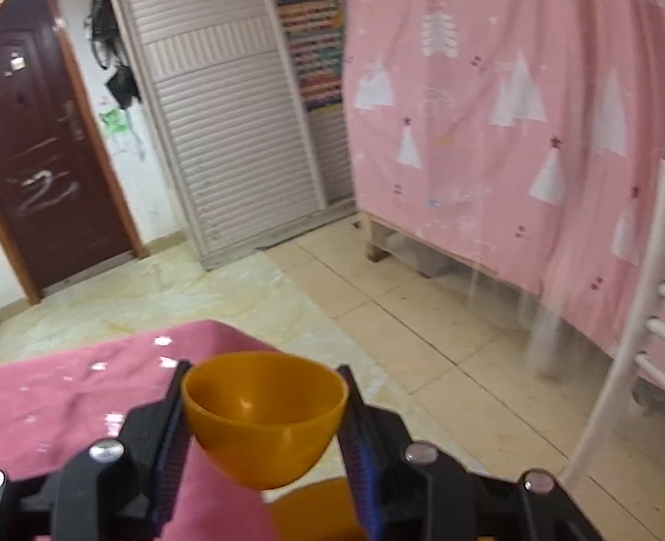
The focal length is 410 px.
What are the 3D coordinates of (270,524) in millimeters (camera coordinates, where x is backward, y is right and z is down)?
(-232, -35, 170)

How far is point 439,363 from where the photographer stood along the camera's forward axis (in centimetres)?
124.5

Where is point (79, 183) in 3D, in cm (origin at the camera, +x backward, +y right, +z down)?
(-211.2, -152.8, -55.4)

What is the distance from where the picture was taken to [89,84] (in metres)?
1.894

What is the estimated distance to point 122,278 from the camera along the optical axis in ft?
7.259

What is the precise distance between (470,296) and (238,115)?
1.364 metres

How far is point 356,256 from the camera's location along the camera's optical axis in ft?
6.341

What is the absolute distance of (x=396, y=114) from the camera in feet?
4.446

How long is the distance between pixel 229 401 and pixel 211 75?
6.423 ft

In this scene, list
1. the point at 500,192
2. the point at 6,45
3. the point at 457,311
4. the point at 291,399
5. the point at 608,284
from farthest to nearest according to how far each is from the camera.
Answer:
the point at 6,45 → the point at 457,311 → the point at 500,192 → the point at 608,284 → the point at 291,399

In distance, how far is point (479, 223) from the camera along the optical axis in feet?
3.909

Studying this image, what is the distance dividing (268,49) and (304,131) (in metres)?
0.473

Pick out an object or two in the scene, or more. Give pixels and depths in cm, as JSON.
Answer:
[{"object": "small orange bowl", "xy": [266, 413], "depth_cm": 11.0}, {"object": "yellow bin", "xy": [322, 532], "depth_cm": 31.6}]

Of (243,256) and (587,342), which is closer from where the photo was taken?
(587,342)

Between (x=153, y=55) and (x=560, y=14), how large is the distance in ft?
5.398

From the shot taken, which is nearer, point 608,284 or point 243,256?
point 608,284

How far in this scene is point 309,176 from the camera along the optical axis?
7.162 feet

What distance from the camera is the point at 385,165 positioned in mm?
1486
